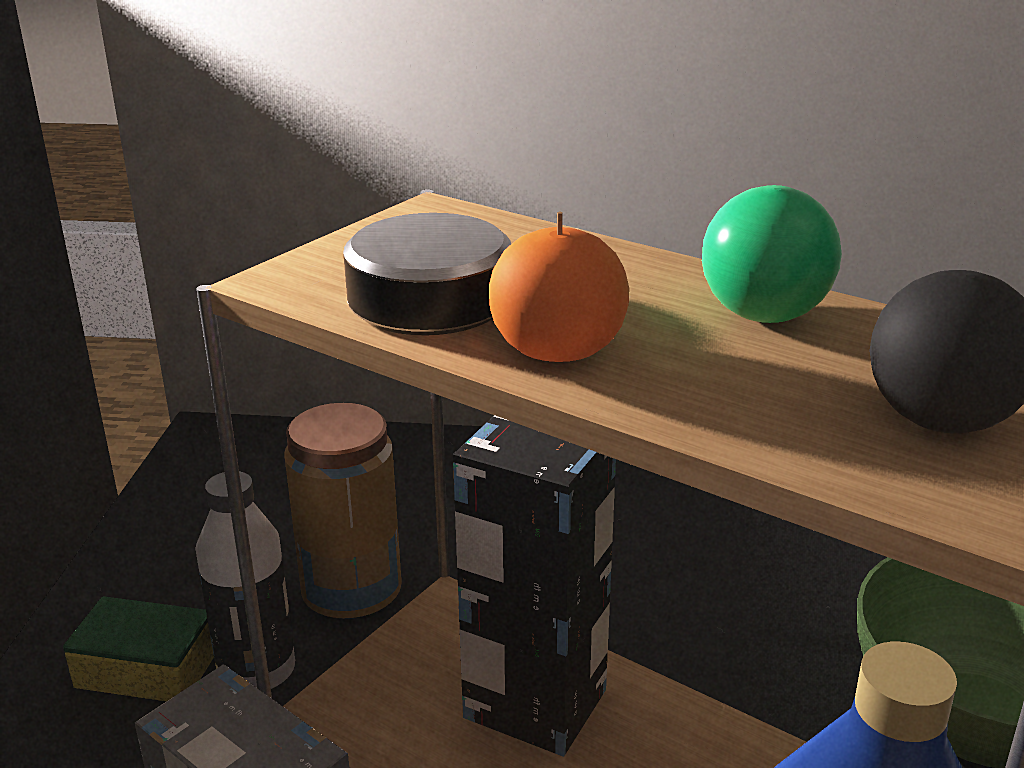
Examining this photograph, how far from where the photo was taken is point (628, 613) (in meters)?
0.876

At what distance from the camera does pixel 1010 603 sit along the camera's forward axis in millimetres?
820

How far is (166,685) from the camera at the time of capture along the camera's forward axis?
0.787 meters

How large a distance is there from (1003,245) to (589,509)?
1.710 feet

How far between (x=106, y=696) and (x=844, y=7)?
757 millimetres

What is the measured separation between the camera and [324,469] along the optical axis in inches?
31.74

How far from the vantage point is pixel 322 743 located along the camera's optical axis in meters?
0.670

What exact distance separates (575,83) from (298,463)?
0.393m

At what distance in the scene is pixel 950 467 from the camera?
454mm

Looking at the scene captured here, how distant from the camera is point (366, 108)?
981 mm

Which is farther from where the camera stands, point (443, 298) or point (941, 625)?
point (941, 625)

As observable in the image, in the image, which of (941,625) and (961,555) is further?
(941,625)

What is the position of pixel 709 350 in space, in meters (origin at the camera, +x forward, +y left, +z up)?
(0.545, -0.094, 0.016)

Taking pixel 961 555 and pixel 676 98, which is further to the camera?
pixel 676 98

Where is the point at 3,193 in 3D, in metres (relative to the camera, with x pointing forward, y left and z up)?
(0.986, 0.438, 0.164)

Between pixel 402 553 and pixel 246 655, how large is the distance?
0.188m

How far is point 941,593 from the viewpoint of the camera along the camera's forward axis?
82.9cm
